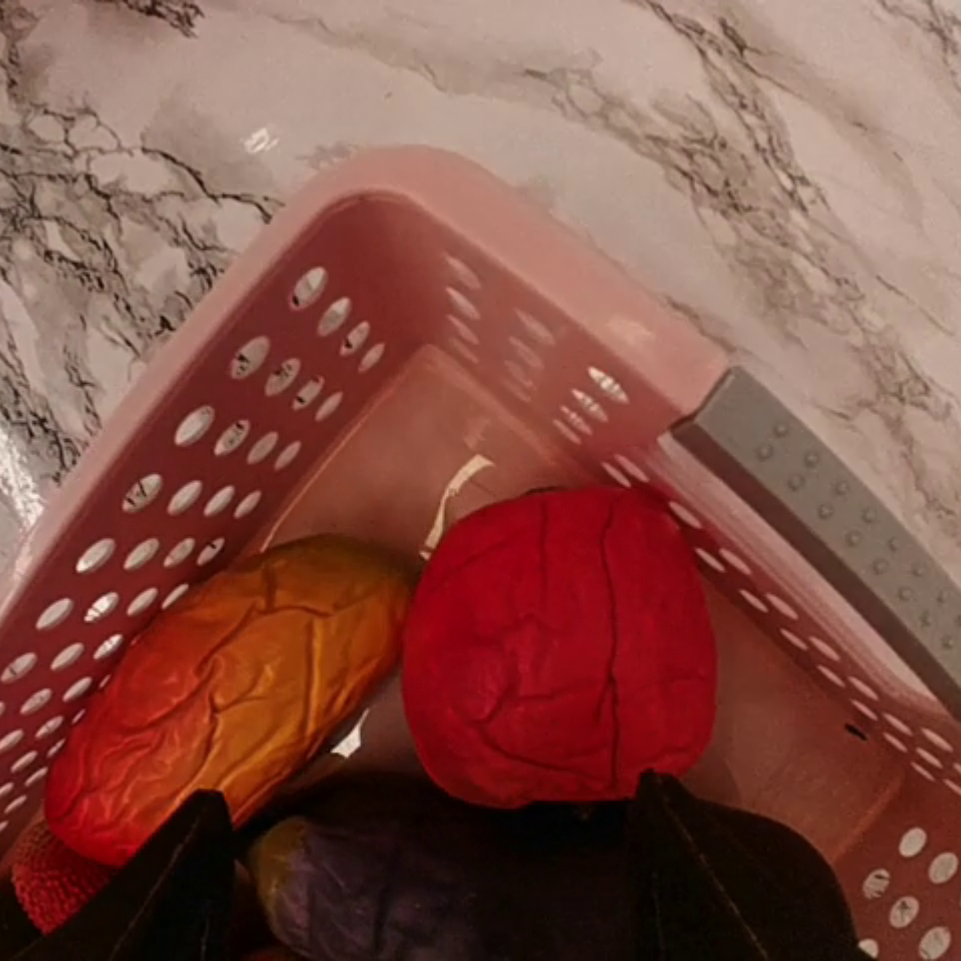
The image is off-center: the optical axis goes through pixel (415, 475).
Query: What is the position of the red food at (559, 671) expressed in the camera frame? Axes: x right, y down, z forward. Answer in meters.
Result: (0.024, 0.033, 0.111)
